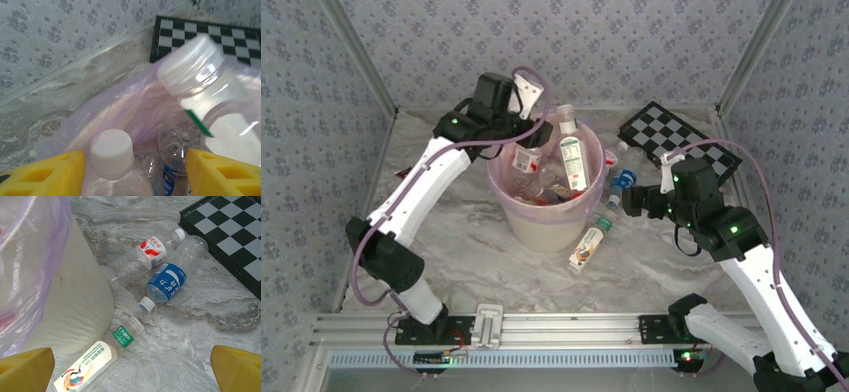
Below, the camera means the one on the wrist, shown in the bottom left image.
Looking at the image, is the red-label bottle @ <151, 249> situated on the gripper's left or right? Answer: right
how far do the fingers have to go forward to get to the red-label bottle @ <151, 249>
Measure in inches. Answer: 12 inches
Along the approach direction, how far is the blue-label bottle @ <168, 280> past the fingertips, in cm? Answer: 24 centimetres
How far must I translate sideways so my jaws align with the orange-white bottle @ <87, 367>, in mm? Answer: left 80 millimetres
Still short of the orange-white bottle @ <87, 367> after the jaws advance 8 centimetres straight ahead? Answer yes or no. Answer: yes
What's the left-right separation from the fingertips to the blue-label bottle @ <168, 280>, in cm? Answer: right 8 centimetres
